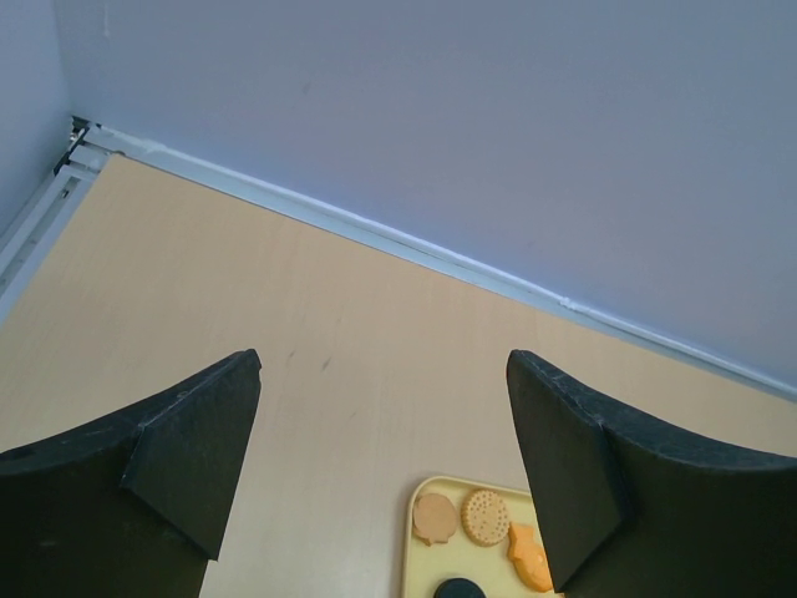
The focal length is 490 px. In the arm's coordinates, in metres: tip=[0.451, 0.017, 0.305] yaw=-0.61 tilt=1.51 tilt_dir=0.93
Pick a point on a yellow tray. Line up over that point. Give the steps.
Yellow tray: at (430, 566)
Where the gripper would land: (236, 529)
Gap right in the image: about 0.164 m
Gap up in the image: about -0.017 m
Image right, in the arm's axes = (cos(yaw), sin(yaw)) = (cos(-0.61), sin(-0.61)) = (0.820, -0.573)
Image up, in the arm's axes = (-sin(yaw), cos(yaw)) = (0.573, 0.820)
Move = gap right * image right + gap up * image up = 0.164 * (0.820, -0.573) + (-0.017) * (0.573, 0.820) = (0.125, -0.108) m
New position = tip + move = (0.451, 0.017) + (0.125, -0.108) = (0.576, -0.091) m
Length of the move = sqrt(0.125^2 + (-0.108)^2) = 0.165 m
Lined up already (within 0.02 m)? 0.165 >= 0.02, so no
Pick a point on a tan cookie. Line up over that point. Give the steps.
Tan cookie: at (486, 516)
Where the gripper would land: (236, 529)
Gap right in the image: about 0.216 m
Gap up in the image: about 0.024 m
Image right, in the arm's axes = (cos(yaw), sin(yaw)) = (cos(-0.61), sin(-0.61)) = (0.820, -0.573)
Image up, in the arm's axes = (-sin(yaw), cos(yaw)) = (0.573, 0.820)
Move = gap right * image right + gap up * image up = 0.216 * (0.820, -0.573) + 0.024 * (0.573, 0.820) = (0.191, -0.104) m
New position = tip + move = (0.451, 0.017) + (0.191, -0.104) = (0.642, -0.087) m
Length of the move = sqrt(0.191^2 + (-0.104)^2) = 0.217 m
Lined up already (within 0.02 m)? 0.217 >= 0.02, so no
